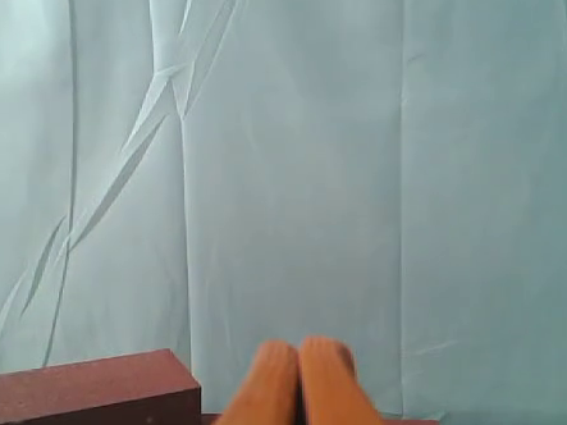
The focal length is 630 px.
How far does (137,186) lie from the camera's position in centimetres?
72.6

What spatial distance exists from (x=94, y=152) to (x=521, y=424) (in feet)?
1.871

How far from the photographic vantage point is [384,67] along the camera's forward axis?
0.675m

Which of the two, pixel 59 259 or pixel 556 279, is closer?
pixel 556 279

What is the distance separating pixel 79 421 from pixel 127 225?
0.863ft

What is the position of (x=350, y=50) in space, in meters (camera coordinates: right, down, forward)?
(0.072, -0.174, 0.677)

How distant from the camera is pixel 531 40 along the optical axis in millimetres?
653

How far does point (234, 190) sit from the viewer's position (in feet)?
2.333

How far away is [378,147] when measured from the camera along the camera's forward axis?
2.250ft

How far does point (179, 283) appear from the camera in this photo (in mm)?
732

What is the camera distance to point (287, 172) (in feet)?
2.300

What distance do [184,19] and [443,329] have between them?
44.5 cm

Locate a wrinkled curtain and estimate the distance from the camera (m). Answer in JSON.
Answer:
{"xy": [472, 169], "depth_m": 0.676}

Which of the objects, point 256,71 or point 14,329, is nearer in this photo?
point 256,71

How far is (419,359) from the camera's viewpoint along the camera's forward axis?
0.706 m

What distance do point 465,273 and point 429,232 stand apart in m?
0.060

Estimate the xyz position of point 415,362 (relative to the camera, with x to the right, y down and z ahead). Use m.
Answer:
(0.149, 0.170, 0.707)
